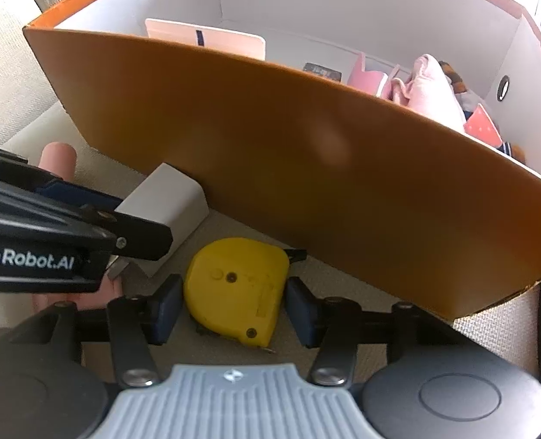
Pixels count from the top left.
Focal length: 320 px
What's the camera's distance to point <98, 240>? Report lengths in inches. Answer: The camera is 3.9 in from point <98, 240>.
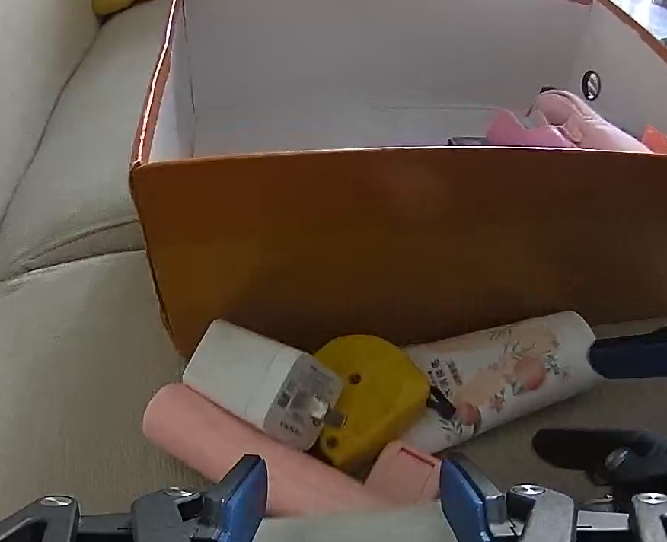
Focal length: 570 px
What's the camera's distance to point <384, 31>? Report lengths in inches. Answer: The camera is 13.3 in from point <384, 31>.
